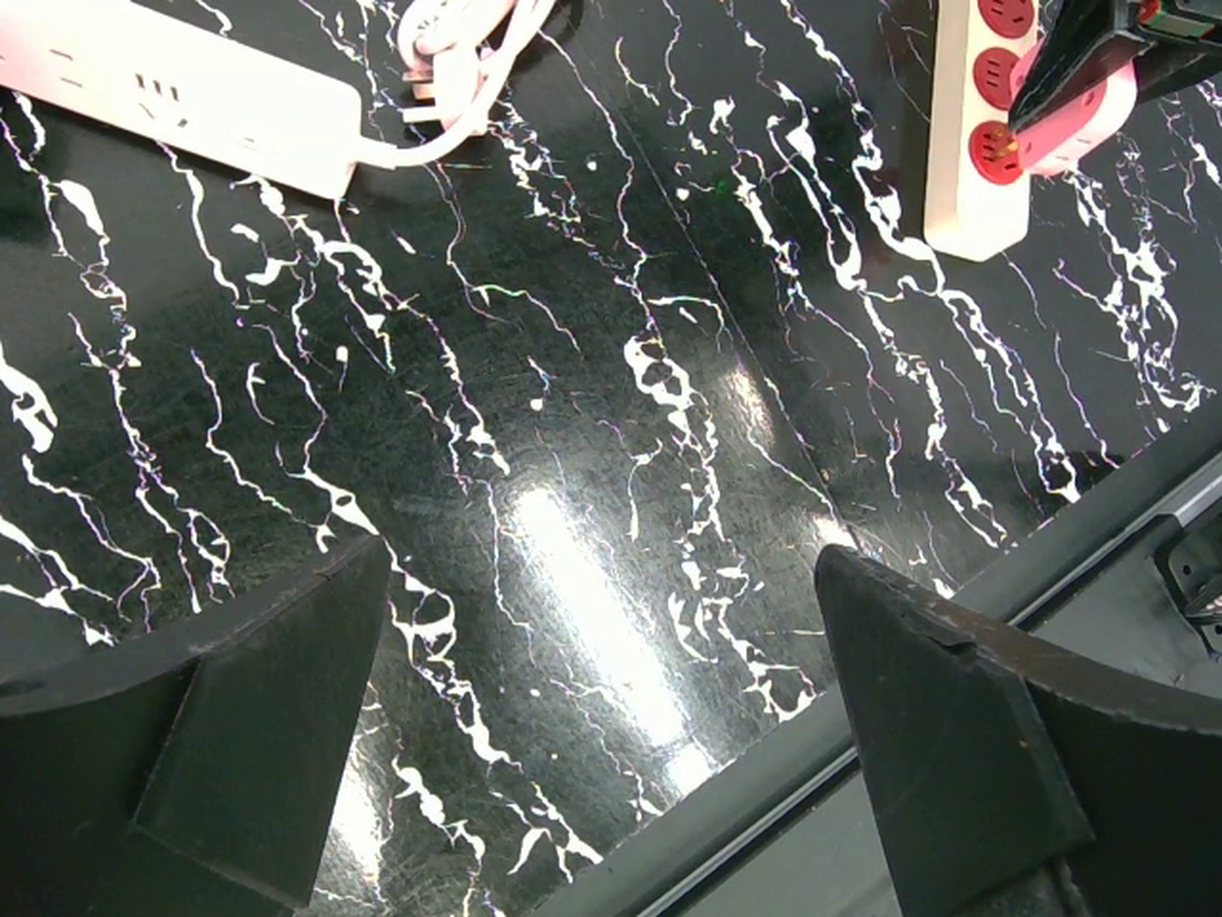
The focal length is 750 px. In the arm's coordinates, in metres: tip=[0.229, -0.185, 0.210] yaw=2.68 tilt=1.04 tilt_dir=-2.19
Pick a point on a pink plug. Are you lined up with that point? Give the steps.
Pink plug: pixel (1066, 134)
Spot straight below the gripper: (495, 569)
Offset right in the image ≈ 0.254 m
Offset up in the image ≈ 0.207 m
Image right, in the arm's axes = (cos(yaw), sin(yaw)) = (cos(2.68), sin(2.68)) = (-0.895, 0.445)
Image up, in the arm's axes = (-sin(yaw), cos(yaw)) = (-0.445, -0.895)
Move = offset right * image right + offset up * image up = 0.254 * (-0.895, 0.445) + 0.207 * (-0.445, -0.895) = (-0.319, -0.072) m
Goal = tip + move = (0.229, -0.185) + (-0.319, -0.072) = (-0.090, -0.257) m
Length of the move = sqrt((-0.319)^2 + (-0.072)^2) = 0.327 m
Lined up (within 0.02 m)? 0.327 >= 0.02, so no
